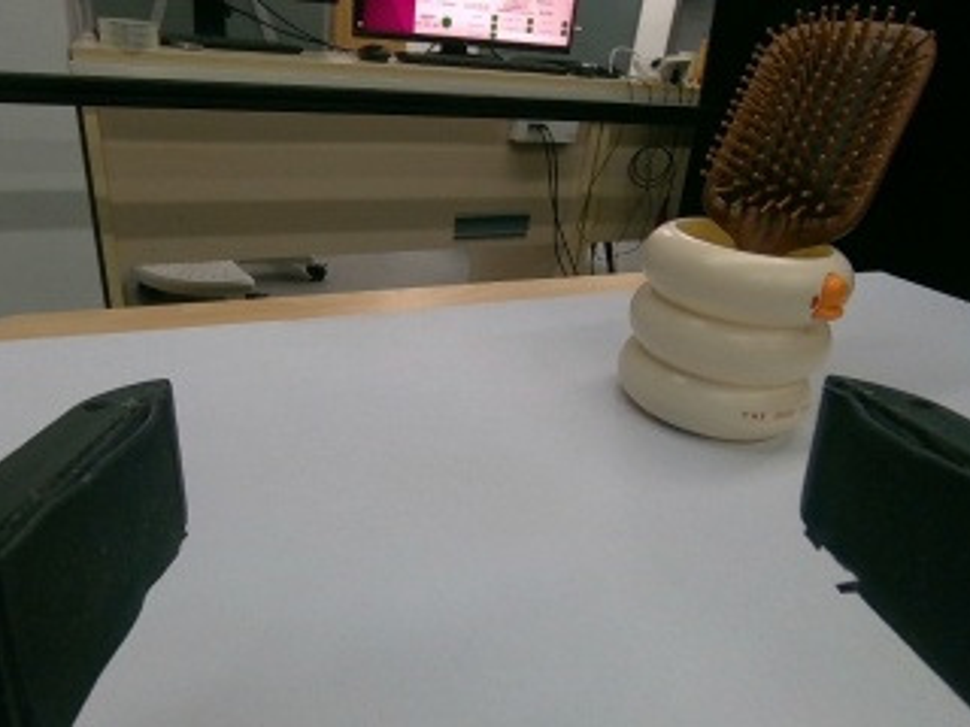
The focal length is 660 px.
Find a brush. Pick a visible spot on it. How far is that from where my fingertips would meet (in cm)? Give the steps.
Where the fingertips would meet: pixel (478, 406), depth ~ 11.4 cm
Brush: pixel (838, 71), depth ~ 32.2 cm
Forward = object depth - fingertip depth = 32.2 - 11.4 = 20.8 cm
Right of the fingertips ~ 19.5 cm
Down from the fingertips ~ -15.2 cm
Straight-line distance = sqrt(forward**2 + right**2 + down**2) = sqrt(20.8**2 + 19.5**2 + (-15.2)**2) = 32.3 cm
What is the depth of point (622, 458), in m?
0.325
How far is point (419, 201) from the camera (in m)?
1.574
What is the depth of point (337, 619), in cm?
22.3
